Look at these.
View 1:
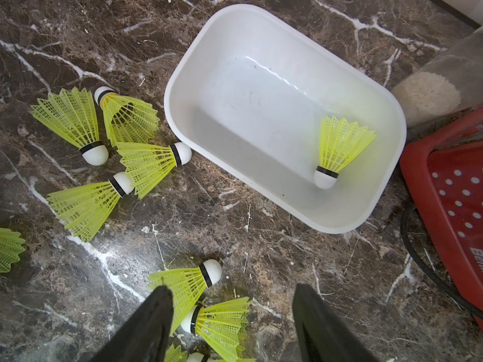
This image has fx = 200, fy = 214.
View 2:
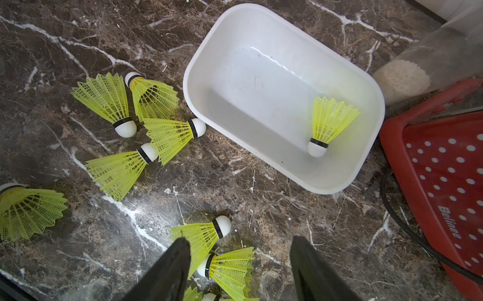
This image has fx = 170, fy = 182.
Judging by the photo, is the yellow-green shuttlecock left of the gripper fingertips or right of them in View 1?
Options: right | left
left
